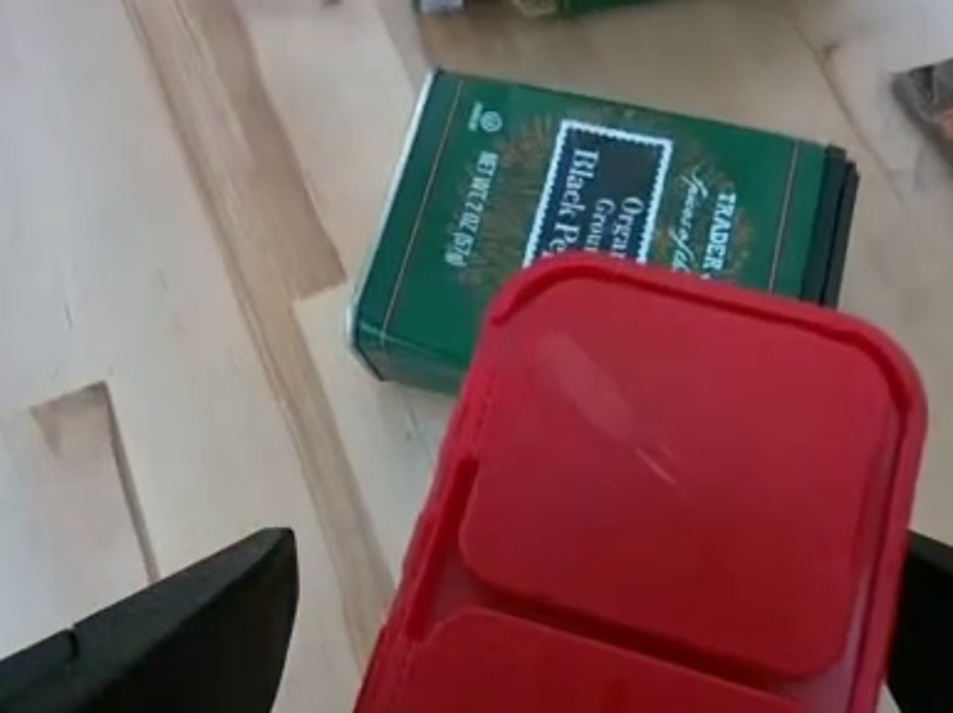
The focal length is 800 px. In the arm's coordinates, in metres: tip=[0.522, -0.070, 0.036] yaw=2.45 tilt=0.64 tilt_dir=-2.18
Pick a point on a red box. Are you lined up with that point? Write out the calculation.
Red box: at (615, 709)
Spot straight below the gripper: (579, 558)
Error right in the picture: about 0.002 m
Error up in the picture: about -0.018 m
Picture right, in the arm's axes = (cos(yaw), sin(yaw)) = (cos(2.45), sin(2.45)) = (-0.770, 0.638)
Picture up, in the arm's axes = (-sin(yaw), cos(yaw)) = (-0.638, -0.770)
Move = error right * picture right + error up * picture up = 0.002 * (-0.770, 0.638) + (-0.018) * (-0.638, -0.770) = (0.010, 0.015) m
Target = tip + move = (0.522, -0.070) + (0.010, 0.015) = (0.532, -0.055) m
Distance to move = sqrt(0.010^2 + 0.015^2) = 0.018 m
Lined up (within 0.02 m)? 0.018 < 0.02, so yes
